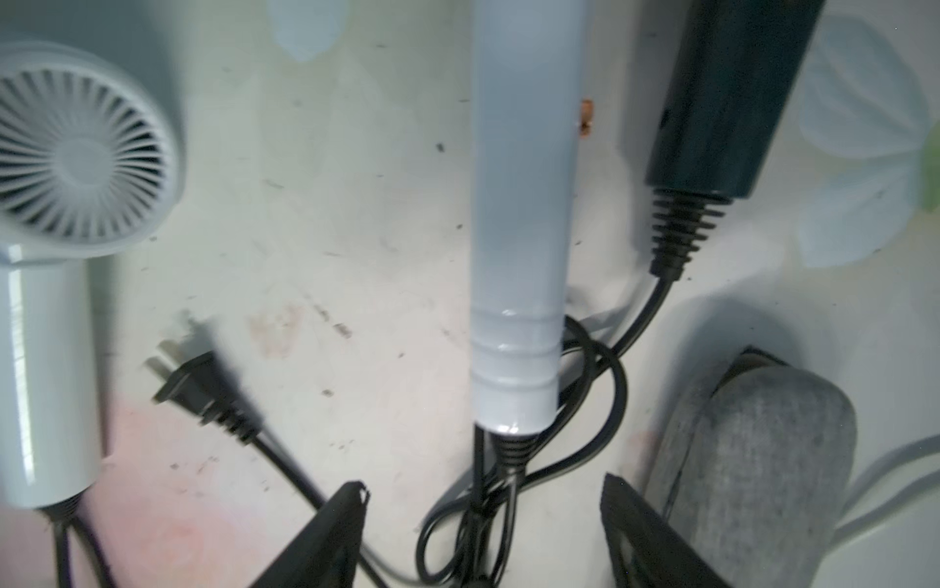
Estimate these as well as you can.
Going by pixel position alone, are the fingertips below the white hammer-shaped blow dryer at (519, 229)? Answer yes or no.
Yes.

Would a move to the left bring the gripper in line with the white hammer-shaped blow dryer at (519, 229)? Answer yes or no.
No.

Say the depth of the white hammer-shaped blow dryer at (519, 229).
Approx. 0.103 meters.

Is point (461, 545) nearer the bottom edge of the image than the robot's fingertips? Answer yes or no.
Yes.

